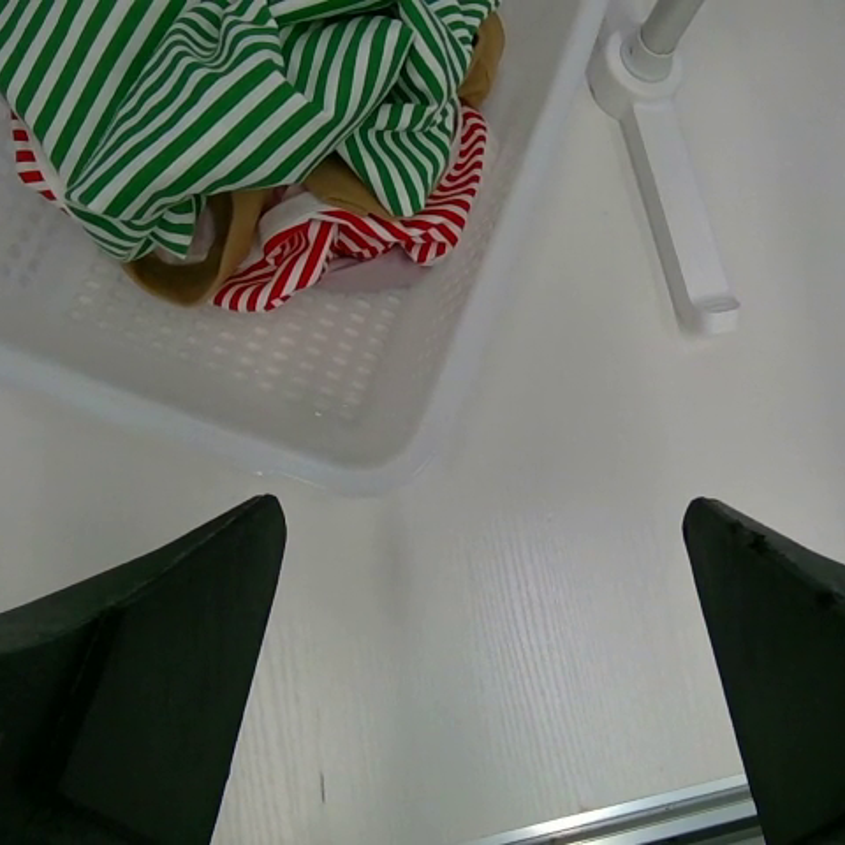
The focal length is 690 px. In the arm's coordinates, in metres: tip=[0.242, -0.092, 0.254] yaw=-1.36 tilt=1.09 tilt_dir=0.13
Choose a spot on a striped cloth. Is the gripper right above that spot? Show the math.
Striped cloth: at (157, 106)
Spot straight below the gripper: (421, 555)
Gap right in the image ≈ -0.109 m
Gap up in the image ≈ 0.148 m
Image right, in the arm's axes = (cos(yaw), sin(yaw)) = (cos(-1.36), sin(-1.36)) = (0.209, -0.978)
Image up, in the arm's axes = (-sin(yaw), cos(yaw)) = (0.978, 0.209)
Move = gap right · image right + gap up · image up = -0.109 · (0.209, -0.978) + 0.148 · (0.978, 0.209) = (0.122, 0.138) m
Target = tip + move = (0.242, -0.092) + (0.122, 0.138) = (0.364, 0.046) m
Distance to move = √(0.122² + 0.138²) = 0.184 m
Lined up (within 0.02 m)? 0.184 ≥ 0.02, so no
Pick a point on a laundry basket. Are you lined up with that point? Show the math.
Laundry basket: at (333, 388)
Spot straight below the gripper: (421, 555)
Gap right in the image ≈ -0.054 m
Gap up in the image ≈ 0.092 m
Image right, in the arm's axes = (cos(yaw), sin(yaw)) = (cos(-1.36), sin(-1.36)) = (0.209, -0.978)
Image up, in the arm's axes = (-sin(yaw), cos(yaw)) = (0.978, 0.209)
Move = gap right · image right + gap up · image up = -0.054 · (0.209, -0.978) + 0.092 · (0.978, 0.209) = (0.079, 0.072) m
Target = tip + move = (0.242, -0.092) + (0.079, 0.072) = (0.321, -0.020) m
Distance to move = √(0.079² + 0.072²) = 0.107 m
Lined up (within 0.02 m)? 0.107 ≥ 0.02, so no
